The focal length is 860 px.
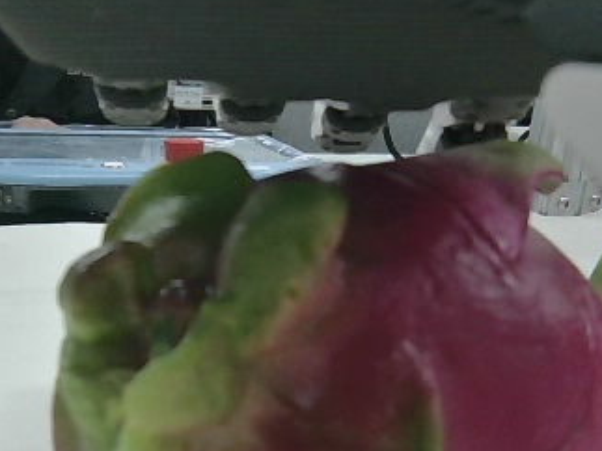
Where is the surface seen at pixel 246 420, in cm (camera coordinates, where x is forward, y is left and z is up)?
(12.3, 0.8, -2.8)

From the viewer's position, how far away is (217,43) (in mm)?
91

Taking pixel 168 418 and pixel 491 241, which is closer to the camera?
pixel 168 418

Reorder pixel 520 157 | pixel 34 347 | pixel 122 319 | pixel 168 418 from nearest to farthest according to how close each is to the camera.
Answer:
1. pixel 168 418
2. pixel 122 319
3. pixel 520 157
4. pixel 34 347

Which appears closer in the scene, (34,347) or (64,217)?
(34,347)

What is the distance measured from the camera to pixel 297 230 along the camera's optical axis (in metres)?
0.125

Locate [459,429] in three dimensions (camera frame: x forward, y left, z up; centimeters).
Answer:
(12.7, -2.4, -3.0)

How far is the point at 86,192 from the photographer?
1.932 feet

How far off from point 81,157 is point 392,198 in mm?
559

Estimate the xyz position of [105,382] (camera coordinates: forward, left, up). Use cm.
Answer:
(13.6, 3.1, -2.5)

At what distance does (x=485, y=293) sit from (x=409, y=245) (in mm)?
15

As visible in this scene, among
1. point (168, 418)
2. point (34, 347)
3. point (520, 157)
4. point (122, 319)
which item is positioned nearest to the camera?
point (168, 418)

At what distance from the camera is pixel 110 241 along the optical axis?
150 millimetres

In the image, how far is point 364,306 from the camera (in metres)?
0.128

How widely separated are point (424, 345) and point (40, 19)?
7.2cm

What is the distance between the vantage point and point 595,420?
5.73 inches

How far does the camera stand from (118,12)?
0.086 meters

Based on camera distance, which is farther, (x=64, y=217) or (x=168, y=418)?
(x=64, y=217)

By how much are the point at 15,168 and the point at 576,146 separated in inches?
21.67

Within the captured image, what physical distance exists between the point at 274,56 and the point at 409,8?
1.6 centimetres

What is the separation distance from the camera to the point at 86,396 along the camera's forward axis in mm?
136

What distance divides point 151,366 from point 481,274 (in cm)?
5.6

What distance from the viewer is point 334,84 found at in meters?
0.099
